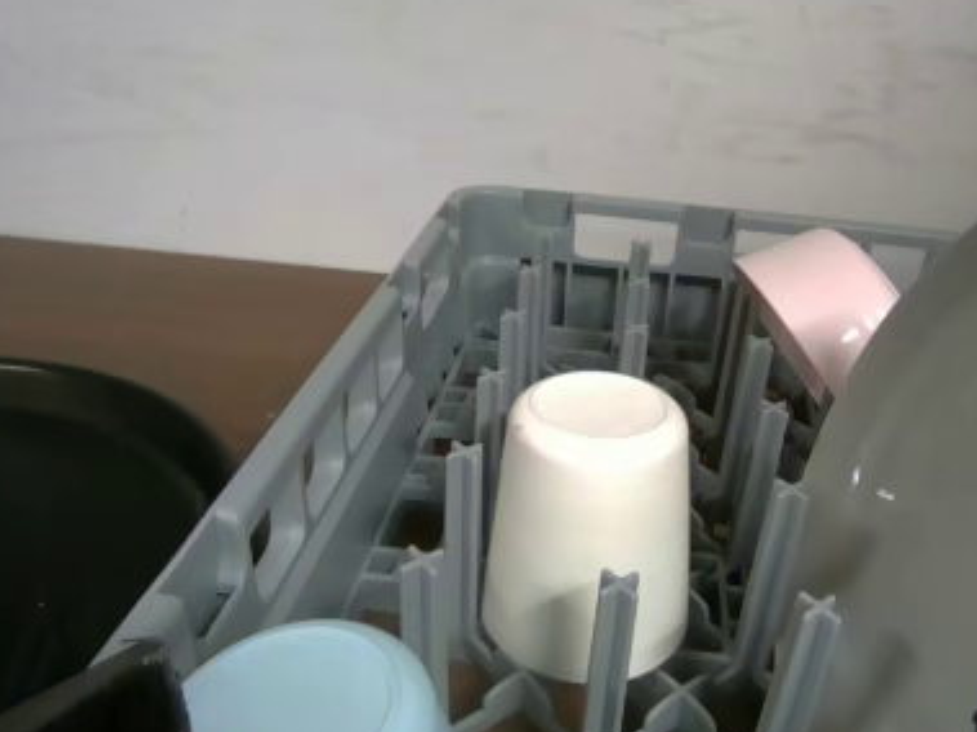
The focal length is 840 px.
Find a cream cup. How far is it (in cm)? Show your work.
Pixel: (586, 529)
Opposite edges: (583, 682), (593, 372)
Size in pixels = √((593 − 583)² + (682 − 372)²) = 310 px
Real size ≈ 10.2 cm
Distance = focal length × real size / size in pixels = 840 × 10.2 / 310 = 27.6 cm
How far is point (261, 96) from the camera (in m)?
0.59
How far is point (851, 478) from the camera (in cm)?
32.5
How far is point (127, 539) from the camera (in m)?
0.35
